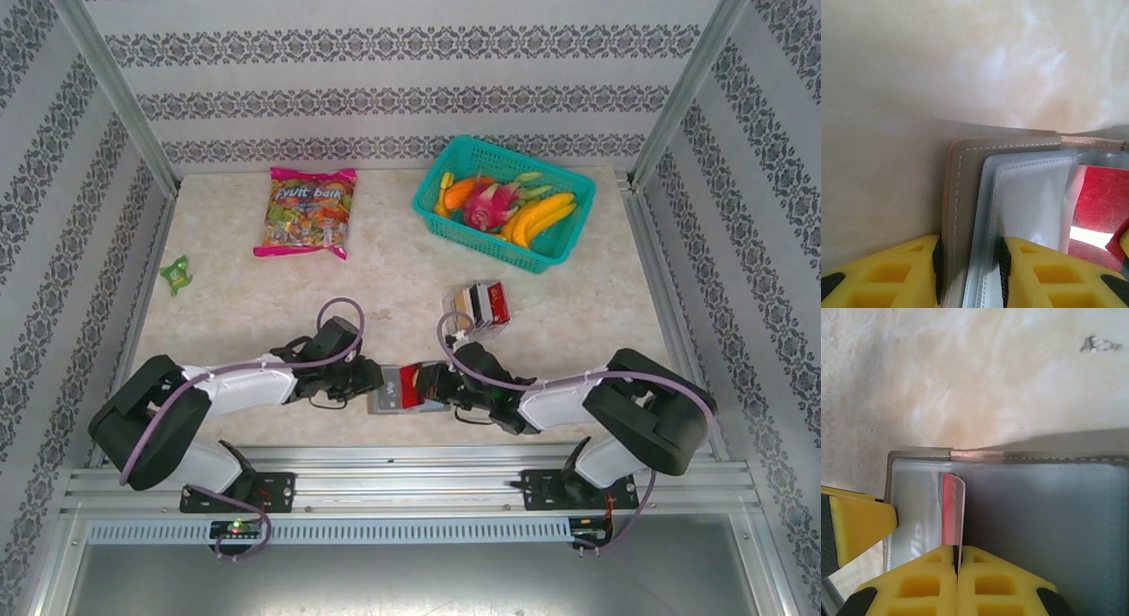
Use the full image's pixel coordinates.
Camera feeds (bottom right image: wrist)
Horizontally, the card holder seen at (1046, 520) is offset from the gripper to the right.
